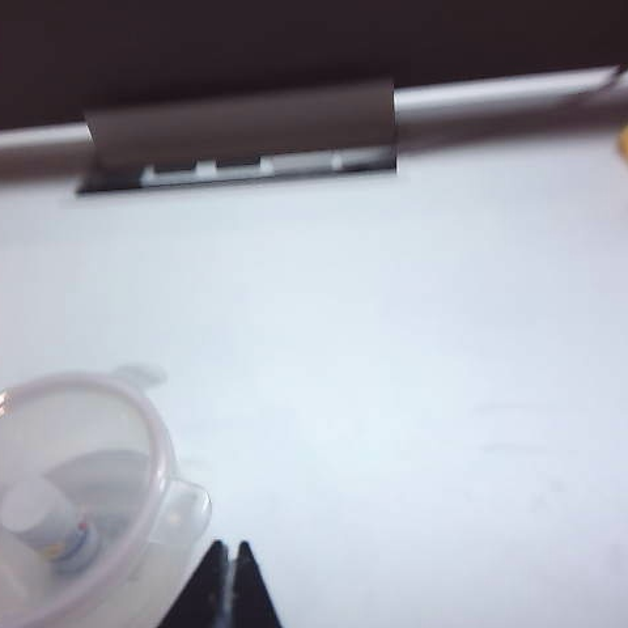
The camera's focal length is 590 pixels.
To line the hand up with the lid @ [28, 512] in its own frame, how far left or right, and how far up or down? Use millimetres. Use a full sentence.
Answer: To line the gripper up with the lid @ [28, 512] in its own frame, it should move 138 millimetres left and 192 millimetres down.
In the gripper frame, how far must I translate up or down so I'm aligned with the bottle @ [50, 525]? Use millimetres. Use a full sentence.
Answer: In the tool frame, the vertical correction needed to align with the bottle @ [50, 525] is 199 millimetres down.
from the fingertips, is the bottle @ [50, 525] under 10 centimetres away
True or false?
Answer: False
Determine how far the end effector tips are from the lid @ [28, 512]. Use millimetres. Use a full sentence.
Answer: The gap from the gripper tips to the lid @ [28, 512] is around 288 millimetres.
